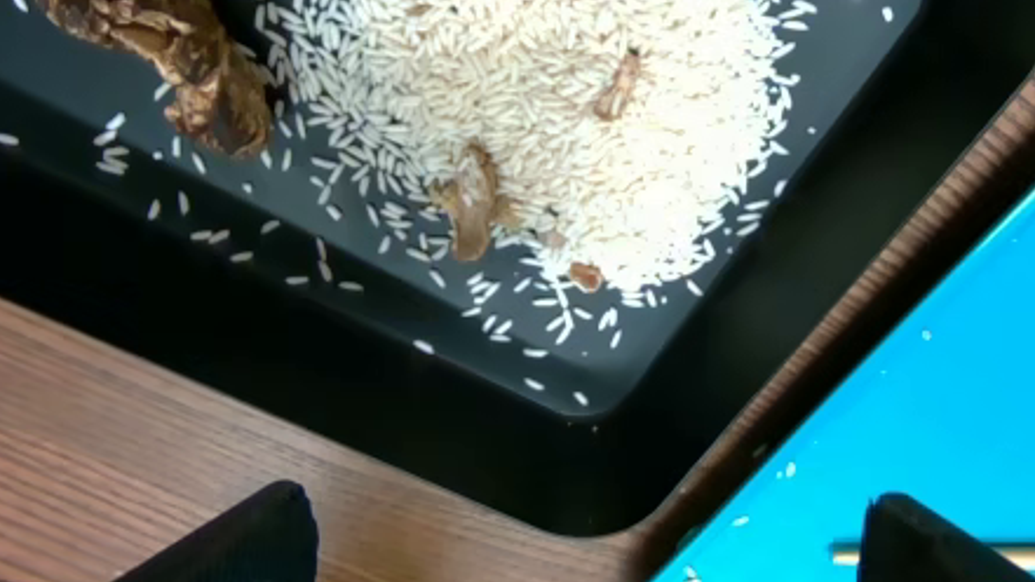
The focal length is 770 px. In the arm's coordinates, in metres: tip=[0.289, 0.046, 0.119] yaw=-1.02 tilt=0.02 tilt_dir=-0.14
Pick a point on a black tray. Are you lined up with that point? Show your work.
Black tray: pixel (17, 219)
Where the gripper would land: (582, 188)
Offset right in the picture ≈ -0.144 m
Offset up in the picture ≈ -0.005 m
Picture right, in the arm's axes = (cos(yaw), sin(yaw)) = (cos(-1.02), sin(-1.02)) = (0.523, -0.852)
Picture up, in the arm's axes = (-sin(yaw), cos(yaw)) = (0.852, 0.523)
Move = offset right * picture right + offset up * picture up = -0.144 * (0.523, -0.852) + (-0.005) * (0.852, 0.523) = (-0.080, 0.120) m
New position = tip + move = (0.289, 0.046) + (-0.080, 0.120) = (0.209, 0.166) m
Length of the move = sqrt((-0.080)^2 + 0.120^2) = 0.144 m
Lined up (within 0.02 m)? 0.144 >= 0.02, so no
